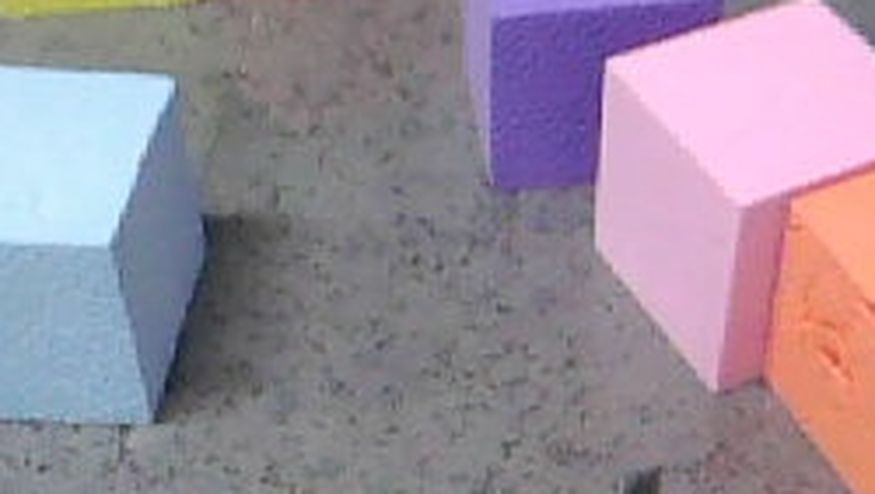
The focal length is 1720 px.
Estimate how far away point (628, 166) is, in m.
0.414
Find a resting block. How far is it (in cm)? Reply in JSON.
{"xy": [22, 236], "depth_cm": 36.6}
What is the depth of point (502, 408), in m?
0.409
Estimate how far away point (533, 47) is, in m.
0.431
